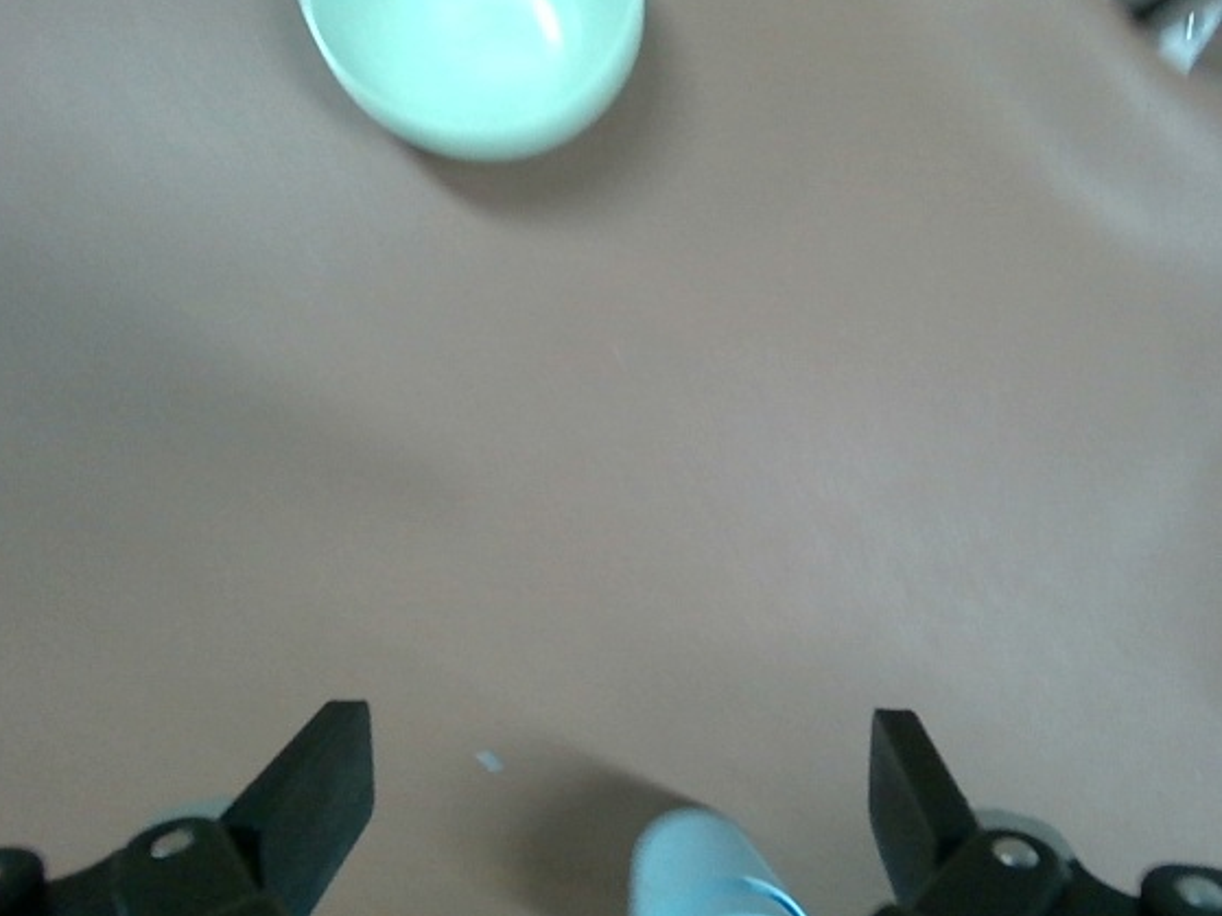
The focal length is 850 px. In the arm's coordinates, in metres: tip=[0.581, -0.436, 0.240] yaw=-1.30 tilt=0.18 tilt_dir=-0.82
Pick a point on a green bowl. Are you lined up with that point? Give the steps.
Green bowl: at (477, 20)
Going straight down, the gripper lands at: (575, 564)
Gap right in the picture ≈ -0.041 m
Gap up in the picture ≈ 0.248 m
Picture right, in the arm's axes = (cos(yaw), sin(yaw)) = (cos(-1.30), sin(-1.30)) = (0.267, -0.964)
Picture up, in the arm's axes = (-sin(yaw), cos(yaw)) = (0.964, 0.267)
Move = gap right × picture right + gap up × picture up = -0.041 × (0.267, -0.964) + 0.248 × (0.964, 0.267) = (0.228, 0.106) m
Target = tip + move = (0.581, -0.436) + (0.228, 0.106) = (0.809, -0.330) m
Length of the move = √(0.228² + 0.106²) = 0.251 m
Lined up (within 0.02 m)? 0.251 ≥ 0.02, so no
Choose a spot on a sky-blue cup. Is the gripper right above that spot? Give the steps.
Sky-blue cup: at (705, 893)
Going straight down, the gripper lands at: (575, 564)
Gap right in the picture ≈ 0.044 m
Gap up in the picture ≈ -0.115 m
Picture right, in the arm's axes = (cos(yaw), sin(yaw)) = (cos(-1.30), sin(-1.30)) = (0.267, -0.964)
Picture up, in the arm's axes = (-sin(yaw), cos(yaw)) = (0.964, 0.267)
Move = gap right × picture right + gap up × picture up = 0.044 × (0.267, -0.964) + (-0.115) × (0.964, 0.267) = (-0.099, -0.073) m
Target = tip + move = (0.581, -0.436) + (-0.099, -0.073) = (0.482, -0.509) m
Length of the move = √((-0.099)² + (-0.073)²) = 0.123 m
Lined up (within 0.02 m)? 0.123 ≥ 0.02, so no
